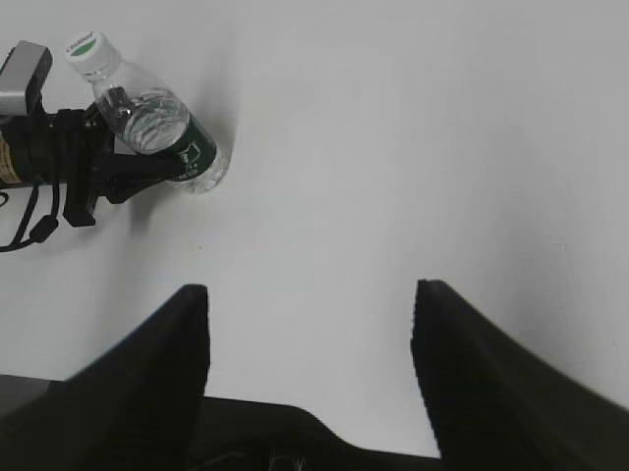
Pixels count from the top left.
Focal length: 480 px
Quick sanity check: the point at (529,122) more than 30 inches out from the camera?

Nope.

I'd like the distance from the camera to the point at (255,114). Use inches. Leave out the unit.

19.7

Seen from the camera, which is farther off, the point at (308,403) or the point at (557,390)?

point at (308,403)

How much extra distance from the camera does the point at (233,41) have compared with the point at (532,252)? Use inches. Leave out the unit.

6.4

